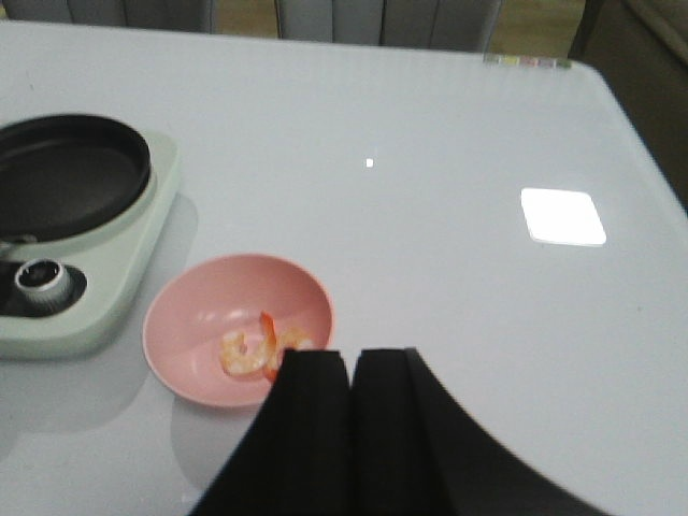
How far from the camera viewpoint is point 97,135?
0.514 metres

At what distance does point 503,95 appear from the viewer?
0.748 metres

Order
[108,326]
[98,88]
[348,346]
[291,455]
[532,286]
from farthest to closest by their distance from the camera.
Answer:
[98,88] > [532,286] > [348,346] > [108,326] > [291,455]

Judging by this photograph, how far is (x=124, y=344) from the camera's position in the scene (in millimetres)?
429

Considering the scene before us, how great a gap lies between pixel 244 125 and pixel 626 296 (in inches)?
18.13

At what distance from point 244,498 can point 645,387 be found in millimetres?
455

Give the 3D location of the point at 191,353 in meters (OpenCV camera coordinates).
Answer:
(-0.114, 0.082, 0.407)

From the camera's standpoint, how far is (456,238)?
0.541 m

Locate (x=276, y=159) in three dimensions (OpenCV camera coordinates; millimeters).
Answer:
(-74, -100, 613)

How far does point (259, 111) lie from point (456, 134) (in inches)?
9.94

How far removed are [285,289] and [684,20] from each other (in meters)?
1.310

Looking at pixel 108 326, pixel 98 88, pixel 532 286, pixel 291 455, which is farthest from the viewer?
pixel 98 88

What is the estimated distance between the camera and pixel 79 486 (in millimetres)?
354

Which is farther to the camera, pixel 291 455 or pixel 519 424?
pixel 519 424

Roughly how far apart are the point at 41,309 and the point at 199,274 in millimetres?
109

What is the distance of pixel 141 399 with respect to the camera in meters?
0.399

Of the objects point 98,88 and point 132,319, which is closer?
point 132,319

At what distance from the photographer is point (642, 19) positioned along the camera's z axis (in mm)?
1371

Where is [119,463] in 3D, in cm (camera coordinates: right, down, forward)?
(-15.1, 14.9, 36.6)

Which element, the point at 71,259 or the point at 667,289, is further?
the point at 667,289

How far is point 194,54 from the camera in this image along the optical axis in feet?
2.546

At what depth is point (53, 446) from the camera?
371 millimetres

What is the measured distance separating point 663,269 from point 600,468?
9.38 inches
